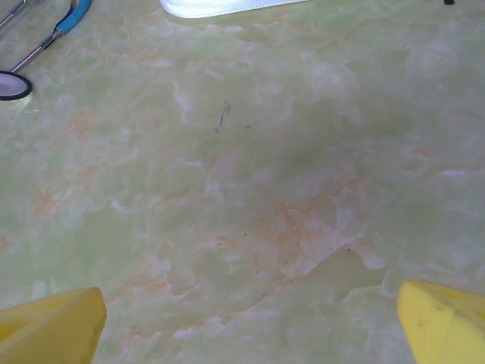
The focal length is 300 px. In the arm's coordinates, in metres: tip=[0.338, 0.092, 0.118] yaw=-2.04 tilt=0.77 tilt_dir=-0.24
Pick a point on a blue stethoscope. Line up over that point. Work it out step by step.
Blue stethoscope: pixel (16, 87)
Spot straight below the gripper: (285, 286)
Offset right in the image ≈ -0.240 m
Offset up in the image ≈ 0.182 m
Image right, in the arm's axes = (cos(yaw), sin(yaw)) = (cos(-2.04), sin(-2.04)) = (-0.452, -0.892)
Image up, in the arm's axes = (-sin(yaw), cos(yaw)) = (0.892, -0.452)
Move = offset right × image right + offset up × image up = -0.240 × (-0.452, -0.892) + 0.182 × (0.892, -0.452) = (0.271, 0.132) m
Target = tip + move = (0.338, 0.092) + (0.271, 0.132) = (0.609, 0.224) m
Length of the move = √(0.271² + 0.132²) = 0.301 m
Lined up to begin with (within 0.02 m)? 0.301 ≥ 0.02, so no
